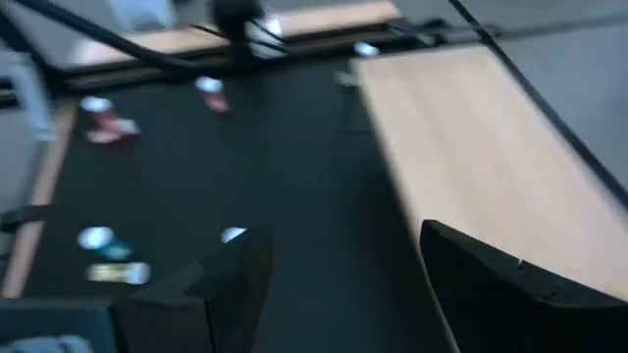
Depth comparison of the spot at (315,269) and the spot at (123,74): the farther is the spot at (123,74).
Between the spot at (44,240) and the spot at (123,74), the distance is 14 inches.
In this image, the depth of the spot at (391,247) is roughly 18 inches.
From where the picture was taken, the spot at (44,240) is about 18 inches away.
The picture puts the spot at (385,181) at a depth of 20 inches.
The picture puts the spot at (549,89) at a depth of 72 inches.
The distance of the spot at (315,269) from the spot at (385,181) is about 7 inches.
The estimated distance from the spot at (549,89) to the spot at (391,247) is 78 inches.
